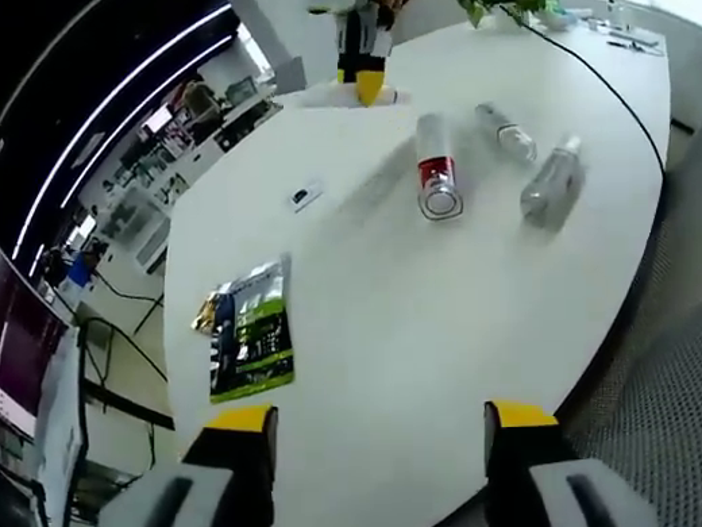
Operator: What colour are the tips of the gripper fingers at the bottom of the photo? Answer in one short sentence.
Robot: The tips are yellow.
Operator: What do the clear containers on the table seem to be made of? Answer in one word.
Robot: Plastic
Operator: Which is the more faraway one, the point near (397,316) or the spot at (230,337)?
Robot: The spot at (230,337).
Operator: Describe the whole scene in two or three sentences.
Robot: A gripper with yellow-tipped fingers is over a white table that holds a few bottle-like containers, some shiny packets and a small flat item. Another device with yellow tips is at the far side of the table, near some green leaves. In the background is a cluttered room with desks and long strip lights on a dark ceiling.
